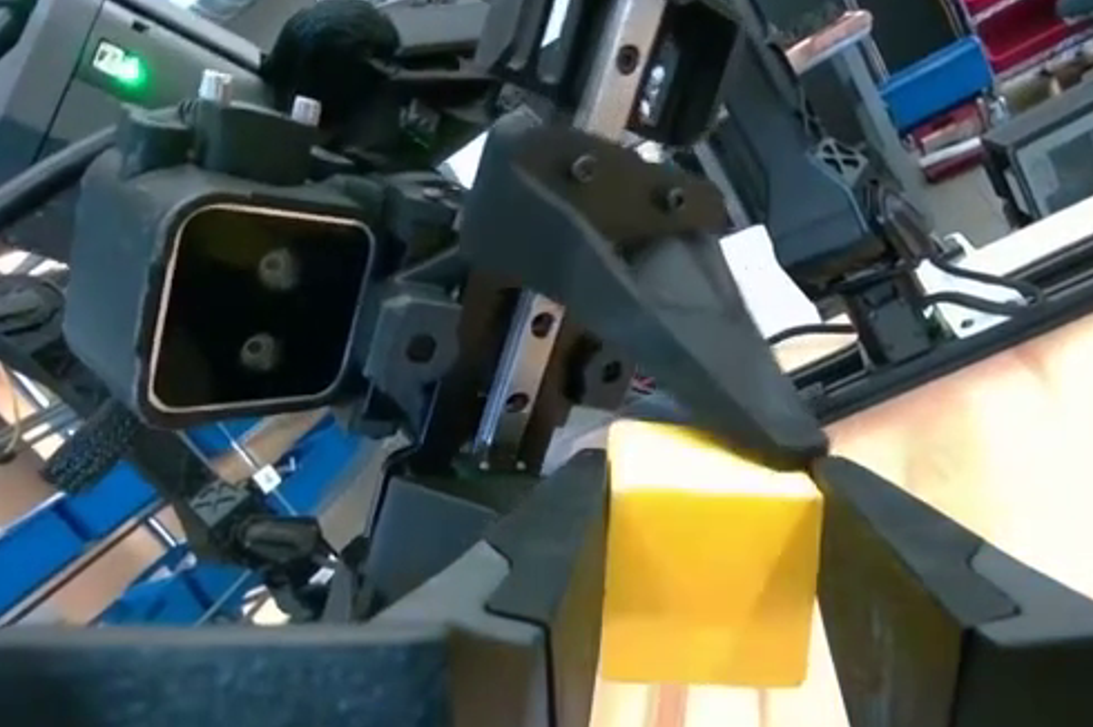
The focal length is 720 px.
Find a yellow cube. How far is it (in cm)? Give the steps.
Pixel: (714, 518)
Endpoints: (706, 682), (717, 446)
Size in the image = √((717 − 706)² + (682 − 446)²) = 236 px
True size ≈ 3.4 cm
Distance = focal length × true size ÷ size in the image = 720 × 3.4 ÷ 236 = 10.4 cm
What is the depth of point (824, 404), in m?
0.537
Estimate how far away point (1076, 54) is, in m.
3.382
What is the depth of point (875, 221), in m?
0.477
